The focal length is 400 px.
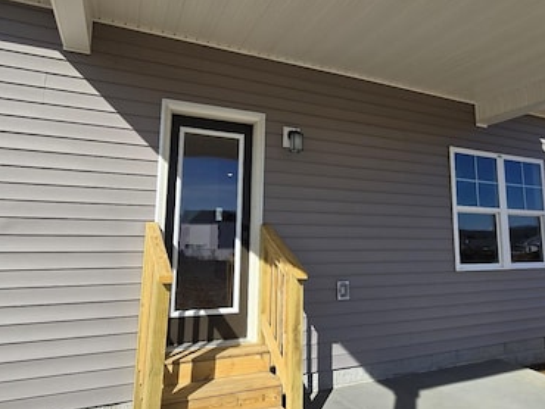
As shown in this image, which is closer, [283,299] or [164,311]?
[164,311]

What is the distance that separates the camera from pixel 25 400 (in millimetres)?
2761

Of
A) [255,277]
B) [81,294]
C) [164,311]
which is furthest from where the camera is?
[255,277]

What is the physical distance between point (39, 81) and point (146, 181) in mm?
1025

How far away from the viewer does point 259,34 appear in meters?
3.25

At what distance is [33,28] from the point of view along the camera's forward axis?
9.60 feet

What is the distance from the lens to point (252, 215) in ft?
11.6

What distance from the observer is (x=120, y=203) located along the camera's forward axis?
10.0 ft

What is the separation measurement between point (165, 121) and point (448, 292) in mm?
3382

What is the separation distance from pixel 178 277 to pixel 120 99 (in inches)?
58.2

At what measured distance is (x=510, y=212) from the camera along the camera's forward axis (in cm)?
492

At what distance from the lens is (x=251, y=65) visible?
141 inches

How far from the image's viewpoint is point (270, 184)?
3.55 metres

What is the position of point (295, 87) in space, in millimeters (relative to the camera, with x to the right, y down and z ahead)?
(225, -1120, 3738)

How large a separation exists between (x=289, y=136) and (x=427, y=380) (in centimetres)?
269

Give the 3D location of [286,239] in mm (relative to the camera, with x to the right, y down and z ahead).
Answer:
(135, 298, 3599)

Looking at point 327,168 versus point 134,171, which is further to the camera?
point 327,168

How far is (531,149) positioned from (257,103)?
13.0 feet

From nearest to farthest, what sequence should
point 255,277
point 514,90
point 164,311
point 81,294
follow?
point 164,311
point 81,294
point 255,277
point 514,90

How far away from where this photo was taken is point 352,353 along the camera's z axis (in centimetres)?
377

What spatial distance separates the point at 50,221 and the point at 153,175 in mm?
763

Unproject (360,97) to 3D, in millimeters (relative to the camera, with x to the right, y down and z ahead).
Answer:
(913, -1111, 4038)
